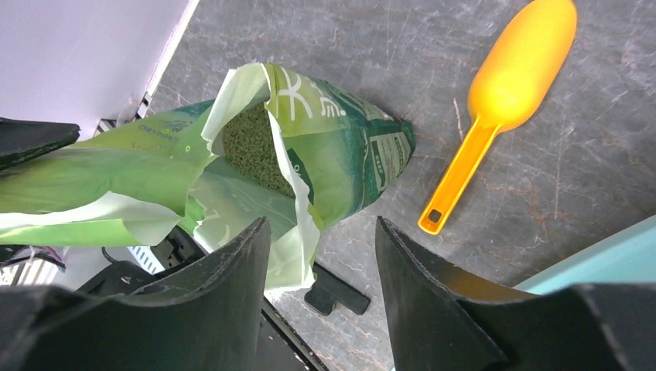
- In the camera image, with column numbers increasing rightward, does the handle have a smaller or larger column number than the gripper?
- Larger
- If the right half of the photo were blacked out, could you still see the handle?
- No
